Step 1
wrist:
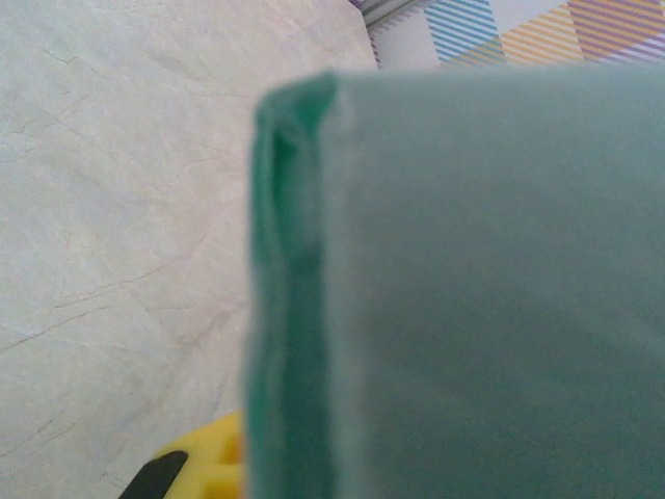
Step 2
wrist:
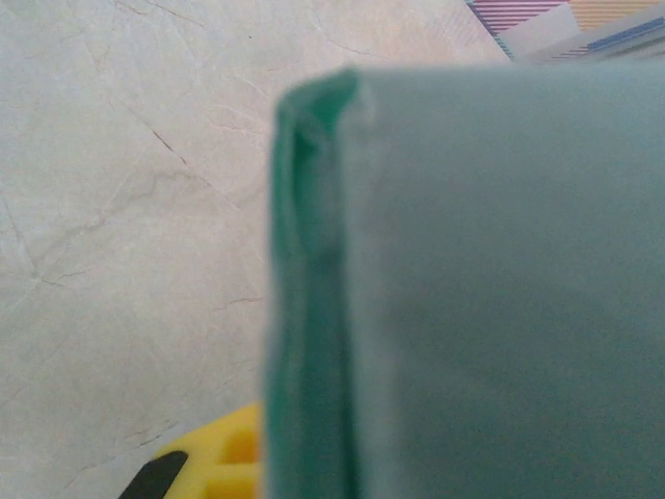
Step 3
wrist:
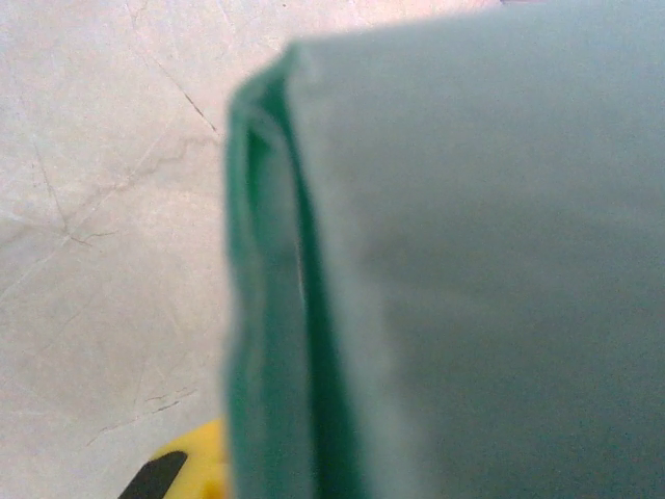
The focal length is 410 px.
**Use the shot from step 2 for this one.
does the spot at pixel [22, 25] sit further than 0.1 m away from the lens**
yep

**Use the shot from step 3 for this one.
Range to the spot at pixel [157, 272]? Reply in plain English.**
Roughly 0.148 m.

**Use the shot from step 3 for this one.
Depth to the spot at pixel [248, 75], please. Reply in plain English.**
Approximately 0.182 m.

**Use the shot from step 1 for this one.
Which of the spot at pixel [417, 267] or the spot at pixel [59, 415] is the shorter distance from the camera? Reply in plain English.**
The spot at pixel [417, 267] is the nearer one.

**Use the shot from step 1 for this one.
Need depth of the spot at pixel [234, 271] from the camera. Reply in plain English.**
0.245 m or so.

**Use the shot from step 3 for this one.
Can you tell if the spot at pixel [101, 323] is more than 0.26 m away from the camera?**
nope

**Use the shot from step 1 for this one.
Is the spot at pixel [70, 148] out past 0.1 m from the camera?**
yep

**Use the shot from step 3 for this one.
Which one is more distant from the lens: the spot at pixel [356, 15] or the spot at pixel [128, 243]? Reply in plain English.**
the spot at pixel [356, 15]

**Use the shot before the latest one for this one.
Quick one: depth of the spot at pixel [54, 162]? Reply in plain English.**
The spot at pixel [54, 162] sits about 0.135 m away.

